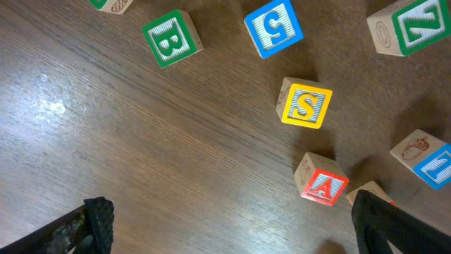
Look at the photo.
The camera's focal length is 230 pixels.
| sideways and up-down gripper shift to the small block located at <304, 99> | 57 mm right / 18 mm up |
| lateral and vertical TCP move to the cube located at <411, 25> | 117 mm right / 67 mm up |
